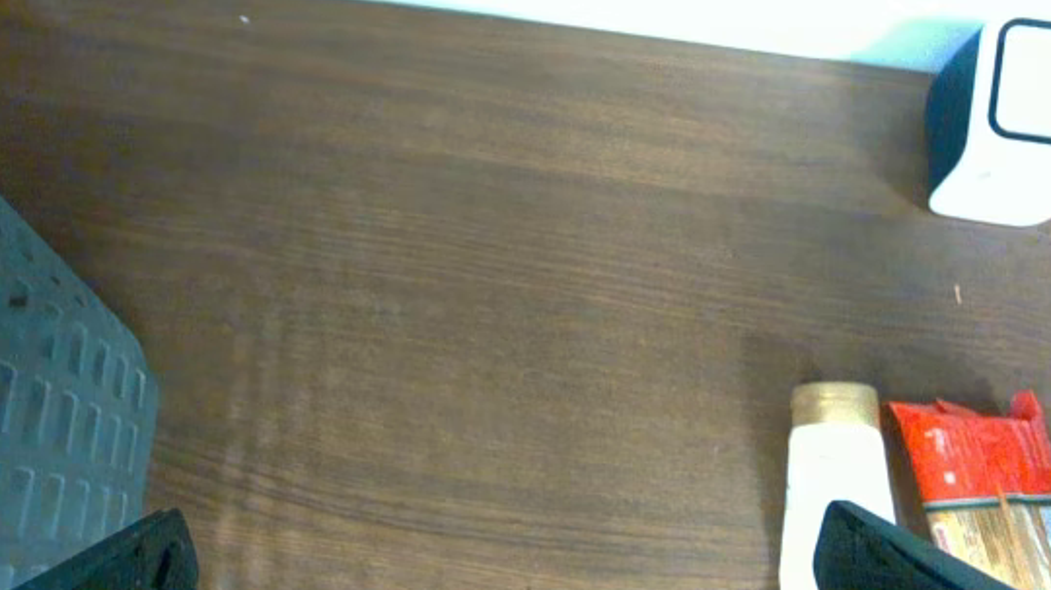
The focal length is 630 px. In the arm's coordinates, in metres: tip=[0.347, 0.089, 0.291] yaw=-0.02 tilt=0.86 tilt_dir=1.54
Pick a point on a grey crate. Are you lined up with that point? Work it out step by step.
Grey crate: at (22, 390)
Going straight down, the gripper lands at: (498, 573)
Offset right in the image ≈ -0.203 m
Offset up in the image ≈ 0.066 m
Image right, in the arm's axes = (cos(yaw), sin(yaw)) = (cos(-0.02), sin(-0.02)) = (1.000, -0.020)
Image up, in the arm's axes = (-sin(yaw), cos(yaw)) = (0.020, 1.000)
Move = offset right × image right + offset up × image up = -0.203 × (1.000, -0.020) + 0.066 × (0.020, 1.000) = (-0.202, 0.070) m
New position = tip + move = (0.347, 0.089) + (-0.202, 0.070) = (0.145, 0.159) m
Length of the move = √((-0.202)² + 0.070²) = 0.214 m
Lined up (within 0.02 m)? 0.214 ≥ 0.02, so no
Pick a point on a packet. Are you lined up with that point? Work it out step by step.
Packet: at (995, 487)
Going straight down, the gripper lands at: (498, 573)
Offset right in the image ≈ 0.274 m
Offset up in the image ≈ 0.045 m
Image right, in the arm's axes = (cos(yaw), sin(yaw)) = (cos(-0.02), sin(-0.02)) = (1.000, -0.020)
Image up, in the arm's axes = (-sin(yaw), cos(yaw)) = (0.020, 1.000)
Move = offset right × image right + offset up × image up = 0.274 × (1.000, -0.020) + 0.045 × (0.020, 1.000) = (0.275, 0.040) m
New position = tip + move = (0.347, 0.089) + (0.275, 0.040) = (0.622, 0.129) m
Length of the move = √(0.275² + 0.040²) = 0.278 m
Lined up (within 0.02 m)? 0.278 ≥ 0.02, so no
